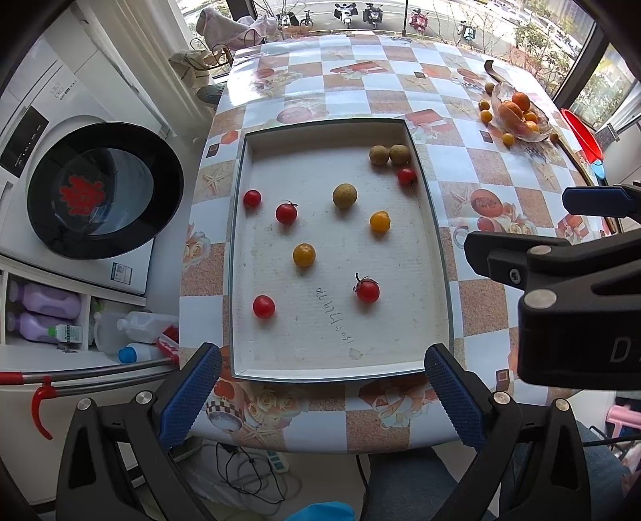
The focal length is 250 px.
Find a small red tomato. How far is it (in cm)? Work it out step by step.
Position in the image: (368, 290)
Edge pixels: (356, 285), (379, 295)
Span in pixels = √((379 - 356)² + (295 - 285)²) = 25 px
Physical span ≈ 2.4 cm
Distance = focal length × physical span / span in pixels = 250 × 2.4 / 25 = 24.0 cm
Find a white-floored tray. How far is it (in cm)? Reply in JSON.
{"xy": [297, 163], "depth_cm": 29.1}
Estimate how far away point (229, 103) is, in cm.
34.3
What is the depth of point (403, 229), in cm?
26.0
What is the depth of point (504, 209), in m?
0.256
